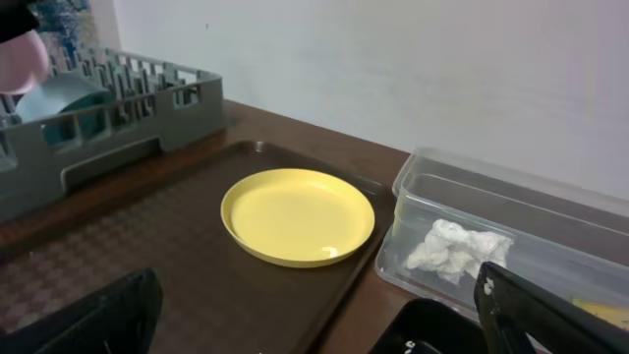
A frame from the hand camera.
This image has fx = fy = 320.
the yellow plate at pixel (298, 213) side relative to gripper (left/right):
Left.
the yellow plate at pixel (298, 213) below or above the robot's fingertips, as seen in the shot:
Above.
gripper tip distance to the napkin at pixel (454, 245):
9.0 in.
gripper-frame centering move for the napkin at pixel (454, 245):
Right: 5.0 in; down: 4.0 in.
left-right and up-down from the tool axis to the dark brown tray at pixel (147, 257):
Left: 6.6 in; down: 5.5 in.
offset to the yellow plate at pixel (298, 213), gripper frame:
Left: 0.7 in; down: 5.6 in; forward: 10.9 in.
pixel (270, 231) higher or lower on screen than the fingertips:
Higher.
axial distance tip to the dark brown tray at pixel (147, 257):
7.4 in.
